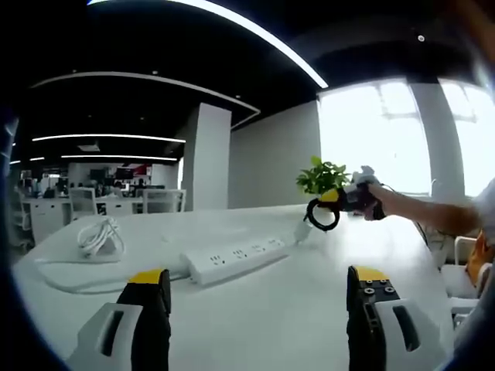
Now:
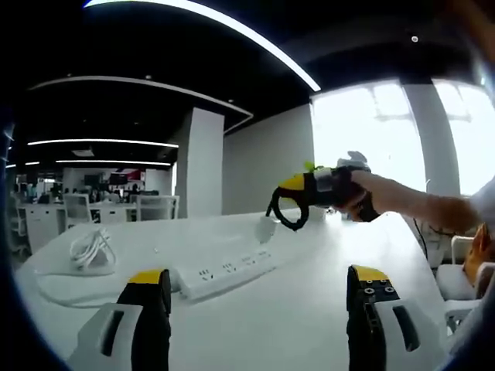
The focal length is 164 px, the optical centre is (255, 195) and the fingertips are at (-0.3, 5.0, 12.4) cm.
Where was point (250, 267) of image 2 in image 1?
[260, 254]
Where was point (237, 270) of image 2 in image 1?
[247, 257]
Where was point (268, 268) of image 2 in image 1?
[279, 255]
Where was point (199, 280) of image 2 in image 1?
[211, 265]
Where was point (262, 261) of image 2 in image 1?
[272, 249]
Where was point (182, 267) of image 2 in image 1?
[192, 253]
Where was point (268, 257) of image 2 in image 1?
[278, 246]
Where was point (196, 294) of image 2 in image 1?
[206, 280]
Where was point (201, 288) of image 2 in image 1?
[212, 273]
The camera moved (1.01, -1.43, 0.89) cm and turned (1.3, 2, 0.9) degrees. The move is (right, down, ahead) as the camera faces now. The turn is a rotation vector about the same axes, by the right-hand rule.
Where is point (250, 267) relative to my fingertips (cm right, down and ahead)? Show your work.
Same point in image 1: (260, 254)
Lens distortion: small
Without the rotation = (260, 254) rotated by (-1.3, -2, -0.9) degrees = (255, 258)
Disparity in y = 258 - 267 = -9 px, too small to triangulate
Estimated depth: about 26.6 cm
Right of the camera: about -0.8 cm
Down from the camera: about 12.5 cm
Offset = (right, down, depth) - fingertips = (-0.8, 12.5, 26.6) - (-0.3, 5.0, 12.4) = (-0.5, 7.5, 14.2) cm
Between the fingers? no
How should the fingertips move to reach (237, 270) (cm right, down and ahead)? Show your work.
Same point in image 1: (247, 257)
Lens distortion: small
Without the rotation = (247, 257) rotated by (-1.3, -2, -0.9) degrees = (242, 262)
Disparity in y = 262 - 270 = -8 px, too small to triangulate
Estimated depth: about 24.8 cm
Right of the camera: about -3.0 cm
Down from the camera: about 12.5 cm
Offset = (right, down, depth) - fingertips = (-3.0, 12.5, 24.8) - (-0.3, 5.0, 12.4) = (-2.7, 7.5, 12.4) cm
Between the fingers? no
